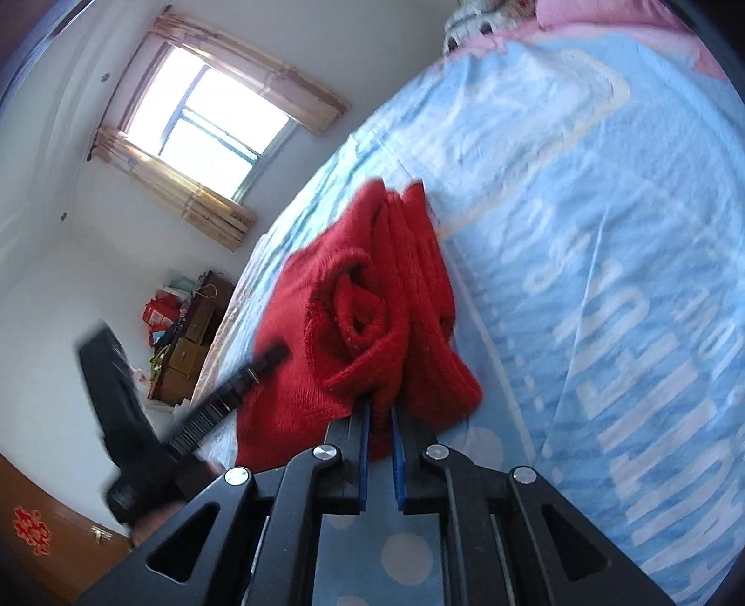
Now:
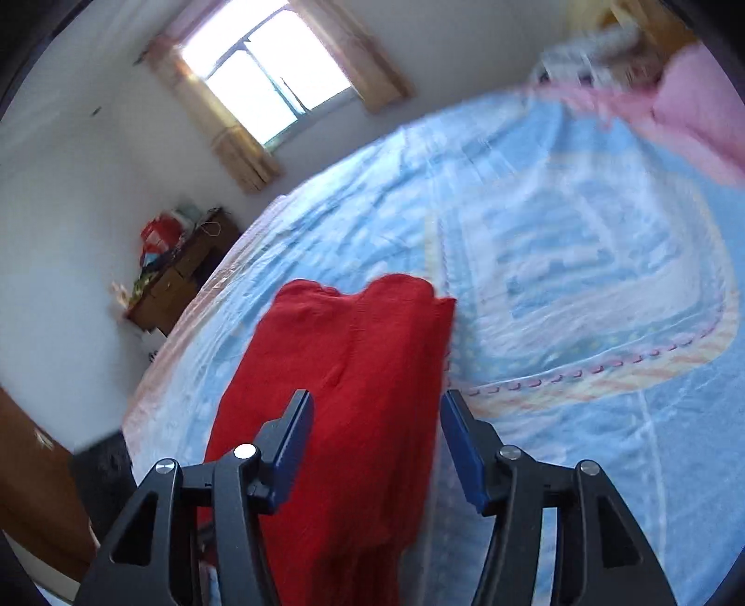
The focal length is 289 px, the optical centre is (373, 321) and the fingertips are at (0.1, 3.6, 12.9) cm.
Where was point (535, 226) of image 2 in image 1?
[464, 124]
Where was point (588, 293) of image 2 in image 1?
[510, 130]
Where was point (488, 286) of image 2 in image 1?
[444, 168]
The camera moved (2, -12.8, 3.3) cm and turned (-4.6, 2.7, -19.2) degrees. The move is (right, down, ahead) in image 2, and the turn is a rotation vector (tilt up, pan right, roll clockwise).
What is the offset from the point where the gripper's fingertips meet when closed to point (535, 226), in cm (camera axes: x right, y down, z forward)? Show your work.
Same point in image 1: (464, 124)
Lens distortion: too large to triangulate
Depth: about 24.7 cm
Right of the camera: about 16.4 cm
Down from the camera: about -9.6 cm
Offset = (right, down, depth) - fingertips = (16.4, -9.6, 24.7) - (0.1, 3.6, 12.9) = (16.3, -13.2, 11.8) cm
Would closing now pinch that exact spot? no
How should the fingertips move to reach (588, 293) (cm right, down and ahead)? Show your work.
Same point in image 1: (510, 130)
Lens distortion: too large to triangulate
Depth: about 17.2 cm
Right of the camera: about 16.2 cm
Down from the camera: about -2.1 cm
Offset = (right, down, depth) - fingertips = (16.2, -2.1, 17.2) - (0.1, 3.6, 12.9) = (16.1, -5.7, 4.3) cm
Would closing now pinch that exact spot? no
